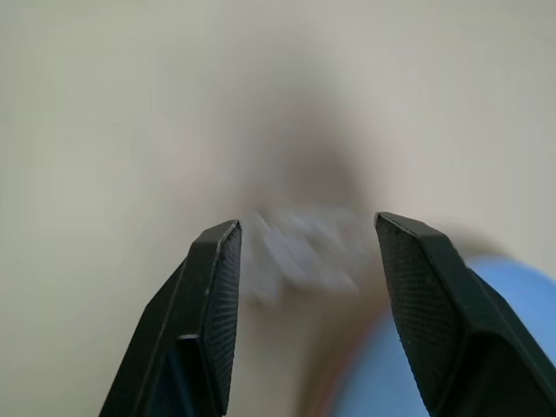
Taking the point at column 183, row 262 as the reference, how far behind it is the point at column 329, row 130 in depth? 10.5 cm
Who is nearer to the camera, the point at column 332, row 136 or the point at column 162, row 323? the point at column 162, row 323
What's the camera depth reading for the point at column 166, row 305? 6.5 cm
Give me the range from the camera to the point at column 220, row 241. 7.8 cm
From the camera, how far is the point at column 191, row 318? 6.1 cm
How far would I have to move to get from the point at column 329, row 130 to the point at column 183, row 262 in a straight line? 12.7 cm
